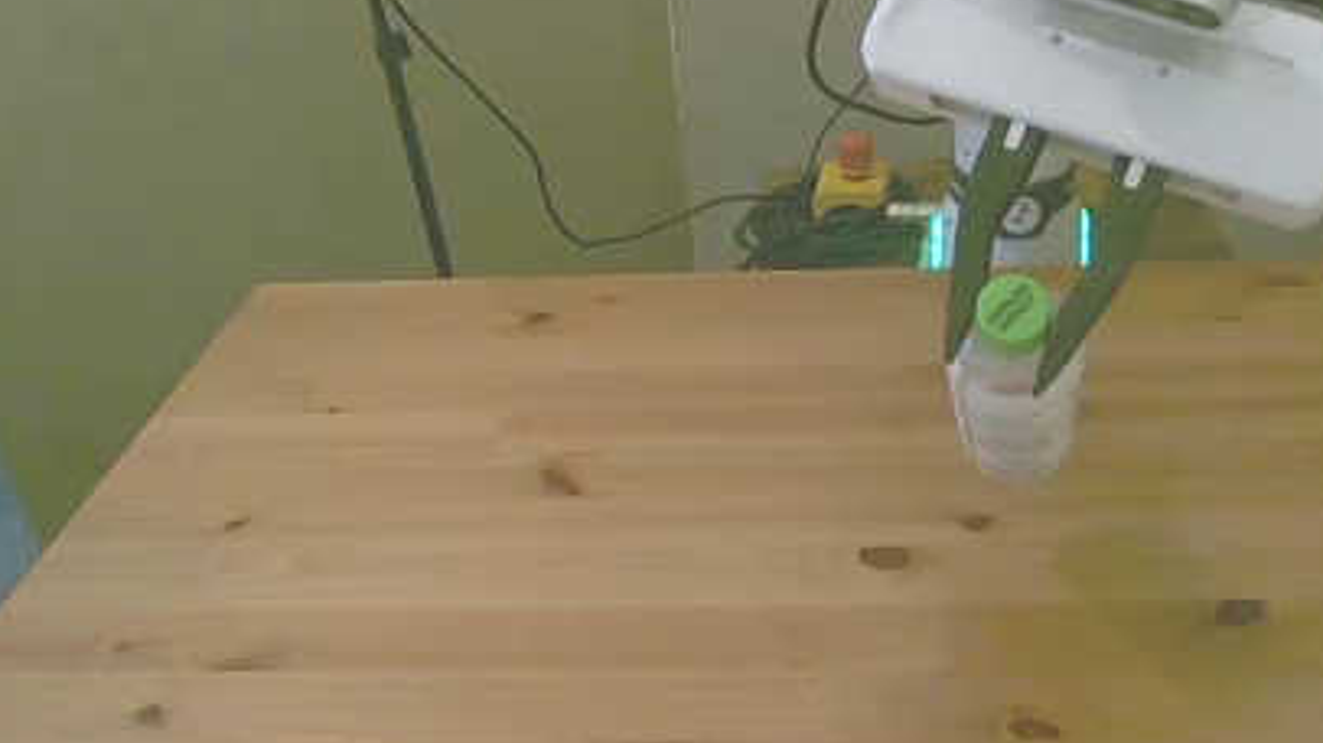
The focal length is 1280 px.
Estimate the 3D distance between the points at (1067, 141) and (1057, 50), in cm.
4.1
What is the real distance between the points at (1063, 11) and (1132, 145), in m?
0.064
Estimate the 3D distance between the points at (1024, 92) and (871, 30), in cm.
7.0
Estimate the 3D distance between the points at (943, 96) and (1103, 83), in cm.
7.5
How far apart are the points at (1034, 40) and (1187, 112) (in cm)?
6.8
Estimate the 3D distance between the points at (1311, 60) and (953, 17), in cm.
14.1
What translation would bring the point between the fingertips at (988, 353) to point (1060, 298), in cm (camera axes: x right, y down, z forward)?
2.7, -2.2, -1.4
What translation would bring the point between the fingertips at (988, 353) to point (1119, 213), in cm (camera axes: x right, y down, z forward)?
5.0, -5.5, -1.3
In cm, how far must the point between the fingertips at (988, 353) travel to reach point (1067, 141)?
9.8
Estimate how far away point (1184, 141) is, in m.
0.497
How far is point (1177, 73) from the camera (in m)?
0.502
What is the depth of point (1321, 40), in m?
0.492
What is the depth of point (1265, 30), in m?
0.497
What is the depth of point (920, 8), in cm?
53.1
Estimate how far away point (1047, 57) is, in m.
0.515
